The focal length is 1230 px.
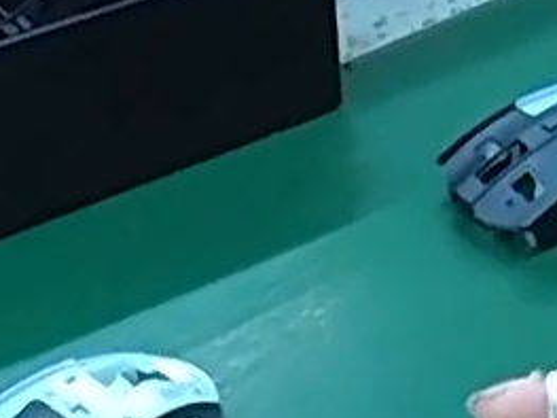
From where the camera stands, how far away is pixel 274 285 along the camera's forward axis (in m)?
0.475

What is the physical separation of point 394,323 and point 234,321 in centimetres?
6.0

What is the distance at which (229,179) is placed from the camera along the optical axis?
1.764 feet

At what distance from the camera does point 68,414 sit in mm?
390

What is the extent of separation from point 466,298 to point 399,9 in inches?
8.67

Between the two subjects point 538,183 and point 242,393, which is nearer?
point 242,393

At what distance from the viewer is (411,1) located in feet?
2.106

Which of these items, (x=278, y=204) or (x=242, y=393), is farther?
(x=278, y=204)

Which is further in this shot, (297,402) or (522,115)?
(522,115)

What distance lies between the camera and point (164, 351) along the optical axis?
45.8cm

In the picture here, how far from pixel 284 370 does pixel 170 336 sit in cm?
5.2

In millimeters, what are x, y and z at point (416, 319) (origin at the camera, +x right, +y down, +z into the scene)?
(50, 40, 453)

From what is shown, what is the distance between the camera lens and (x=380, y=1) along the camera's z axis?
2.108 ft

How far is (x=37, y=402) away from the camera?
15.52 inches

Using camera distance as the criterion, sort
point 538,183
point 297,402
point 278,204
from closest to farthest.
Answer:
point 297,402, point 538,183, point 278,204

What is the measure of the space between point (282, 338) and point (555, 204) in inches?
4.65

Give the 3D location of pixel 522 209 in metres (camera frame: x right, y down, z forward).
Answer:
(0.093, 0.000, 0.473)

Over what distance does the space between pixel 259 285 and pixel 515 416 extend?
0.987 feet

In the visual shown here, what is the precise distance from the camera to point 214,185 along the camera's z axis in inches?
21.08

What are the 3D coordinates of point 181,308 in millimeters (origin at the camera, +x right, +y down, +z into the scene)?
(-38, 39, 481)

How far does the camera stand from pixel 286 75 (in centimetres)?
51.9

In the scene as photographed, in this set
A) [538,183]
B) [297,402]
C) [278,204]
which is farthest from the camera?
[278,204]

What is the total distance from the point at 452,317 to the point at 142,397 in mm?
123
